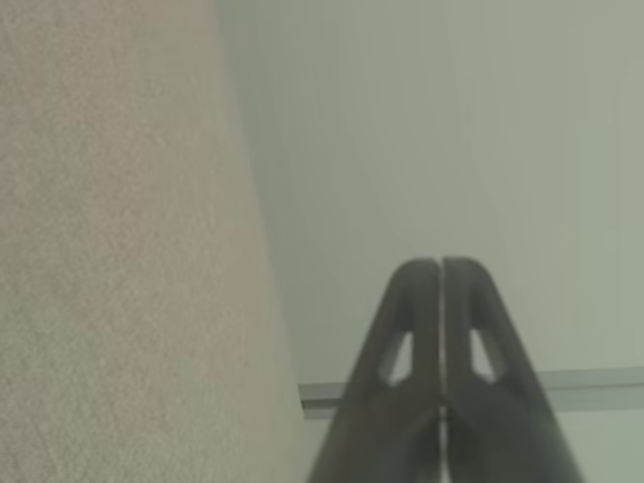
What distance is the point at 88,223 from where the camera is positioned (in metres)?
0.284

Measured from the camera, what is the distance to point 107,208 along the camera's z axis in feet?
0.976

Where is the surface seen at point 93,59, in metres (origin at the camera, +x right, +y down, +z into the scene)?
(-0.079, -0.064, 0.288)

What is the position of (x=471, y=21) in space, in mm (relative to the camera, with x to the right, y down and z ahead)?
(107, -159, 557)

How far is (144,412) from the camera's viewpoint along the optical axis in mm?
319

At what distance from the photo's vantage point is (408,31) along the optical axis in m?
0.571

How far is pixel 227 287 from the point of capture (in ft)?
1.388

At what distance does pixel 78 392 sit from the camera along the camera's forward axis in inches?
10.88

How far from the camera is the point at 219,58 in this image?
1.473ft

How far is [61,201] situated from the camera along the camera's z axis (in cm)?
26.8

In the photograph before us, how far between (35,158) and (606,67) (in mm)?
431

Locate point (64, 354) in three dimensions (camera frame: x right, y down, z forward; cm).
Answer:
(-8.0, 3.5, 26.9)

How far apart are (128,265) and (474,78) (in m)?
0.354

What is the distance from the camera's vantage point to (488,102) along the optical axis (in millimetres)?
594

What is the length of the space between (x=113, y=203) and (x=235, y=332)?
14.9 cm

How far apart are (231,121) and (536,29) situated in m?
0.236

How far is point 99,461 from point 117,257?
0.228ft

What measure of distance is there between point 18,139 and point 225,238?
0.630ft
